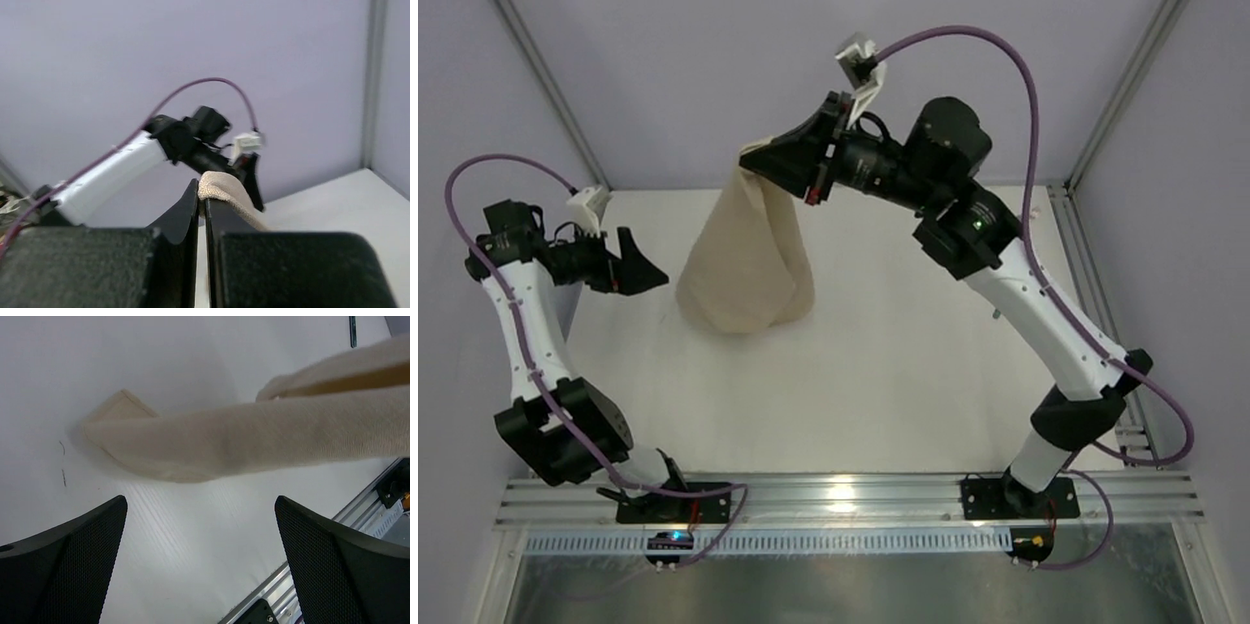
Q1. between the point at (x=205, y=127) and the point at (x=68, y=40) which is further from camera
A1. the point at (x=68, y=40)

Q2. Distance from camera: which is greater, the point at (x=179, y=96) or the point at (x=107, y=40)?
A2. the point at (x=179, y=96)

Q3. Is the point at (x=187, y=78) in excess of 53 inches from the lens? Answer yes or no.
A3. no

Q4. In this picture, how far from the camera is the point at (x=231, y=84), in inches?
A4. 25.3 inches

